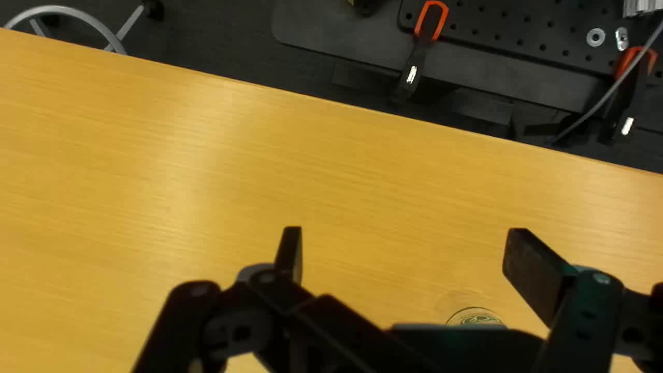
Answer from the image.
What's the camera depth reading for the surface at x=89, y=143?
Answer: Around 41 cm.
please estimate depth for the surface at x=522, y=40
Answer: The camera is 43 cm from the surface at x=522, y=40.
I want to know how far the surface at x=602, y=105 is from the camera.
Answer: It's about 44 cm away.
I'd like to know the distance between the surface at x=56, y=204 and the surface at x=89, y=342.
Answer: Around 17 cm.
What depth would a depth sensor at the camera report for the surface at x=89, y=342?
Answer: About 44 cm from the camera.
